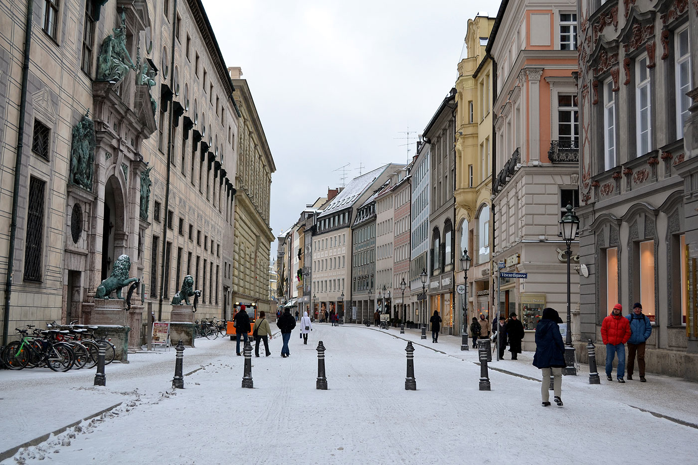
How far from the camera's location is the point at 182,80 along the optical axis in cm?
4028

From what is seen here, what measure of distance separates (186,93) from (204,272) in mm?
12906

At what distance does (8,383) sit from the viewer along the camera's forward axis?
48.0ft

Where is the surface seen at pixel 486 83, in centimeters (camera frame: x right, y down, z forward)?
(805, -873, 4644)

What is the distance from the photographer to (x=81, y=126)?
2248 centimetres

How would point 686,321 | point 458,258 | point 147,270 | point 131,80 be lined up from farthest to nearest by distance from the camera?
point 458,258 → point 147,270 → point 131,80 → point 686,321

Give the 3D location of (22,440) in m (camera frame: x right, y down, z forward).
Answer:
(-3.47, 2.21, 8.41)

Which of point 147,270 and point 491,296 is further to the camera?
point 491,296

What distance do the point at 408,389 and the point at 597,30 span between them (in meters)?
13.8

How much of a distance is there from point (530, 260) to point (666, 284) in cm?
1405

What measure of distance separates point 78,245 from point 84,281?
1.32 meters

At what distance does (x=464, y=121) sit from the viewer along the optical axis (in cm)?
5050

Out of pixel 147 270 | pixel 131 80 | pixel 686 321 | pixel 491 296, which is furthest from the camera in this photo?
pixel 491 296

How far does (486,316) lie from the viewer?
43969 millimetres

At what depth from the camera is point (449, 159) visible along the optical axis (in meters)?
56.9

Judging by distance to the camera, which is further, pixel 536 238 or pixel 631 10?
pixel 536 238

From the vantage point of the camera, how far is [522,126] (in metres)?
34.3

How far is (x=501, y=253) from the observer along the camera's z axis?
128 feet

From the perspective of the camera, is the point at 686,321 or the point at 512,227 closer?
the point at 686,321

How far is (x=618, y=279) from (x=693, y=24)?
7.46m

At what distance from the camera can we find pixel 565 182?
109 feet

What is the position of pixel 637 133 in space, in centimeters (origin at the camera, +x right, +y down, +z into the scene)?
(784, -268, 2155)

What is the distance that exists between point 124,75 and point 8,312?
35.1ft
